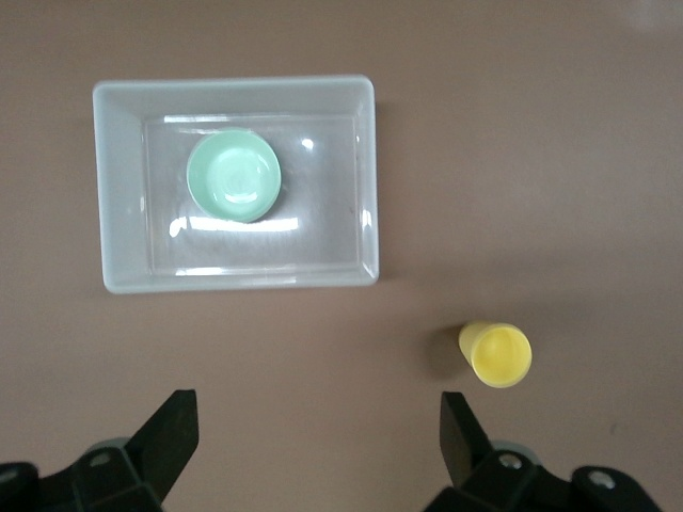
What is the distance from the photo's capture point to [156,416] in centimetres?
12.9

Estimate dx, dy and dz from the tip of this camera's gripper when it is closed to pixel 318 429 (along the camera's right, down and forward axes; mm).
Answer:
(-27, 180, 426)

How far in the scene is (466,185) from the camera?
58.4 centimetres

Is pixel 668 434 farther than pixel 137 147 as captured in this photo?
Yes

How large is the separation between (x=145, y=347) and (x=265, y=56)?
438mm

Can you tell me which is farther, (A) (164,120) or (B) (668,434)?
(B) (668,434)

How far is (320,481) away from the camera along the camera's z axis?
1.950 ft

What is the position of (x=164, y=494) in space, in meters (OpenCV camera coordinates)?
(-0.057, 0.074, 0.130)

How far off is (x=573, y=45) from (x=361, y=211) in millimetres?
384

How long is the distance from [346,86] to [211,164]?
0.713ft

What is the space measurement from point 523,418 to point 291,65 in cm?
60.4

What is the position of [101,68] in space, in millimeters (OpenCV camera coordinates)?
(-332, -262, 560)

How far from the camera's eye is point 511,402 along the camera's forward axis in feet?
1.970

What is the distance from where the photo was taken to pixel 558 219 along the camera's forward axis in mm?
591

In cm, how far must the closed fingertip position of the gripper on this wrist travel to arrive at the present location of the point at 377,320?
42.7

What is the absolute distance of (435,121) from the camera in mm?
579

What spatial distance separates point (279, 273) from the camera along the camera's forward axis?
58.0 cm

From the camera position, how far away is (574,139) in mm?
587

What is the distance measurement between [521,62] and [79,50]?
2.003ft

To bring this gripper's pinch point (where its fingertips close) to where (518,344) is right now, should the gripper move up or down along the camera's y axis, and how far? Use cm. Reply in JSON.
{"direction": "down", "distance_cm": 4.4}

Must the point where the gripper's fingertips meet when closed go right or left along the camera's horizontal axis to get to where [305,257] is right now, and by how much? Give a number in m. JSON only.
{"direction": "left", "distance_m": 0.045}

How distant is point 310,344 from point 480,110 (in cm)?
40.8

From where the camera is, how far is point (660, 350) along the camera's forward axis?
605 mm

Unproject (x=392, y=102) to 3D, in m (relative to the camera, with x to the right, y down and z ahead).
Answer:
(0.066, -0.220, 0.575)

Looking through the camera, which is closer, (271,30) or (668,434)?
(271,30)
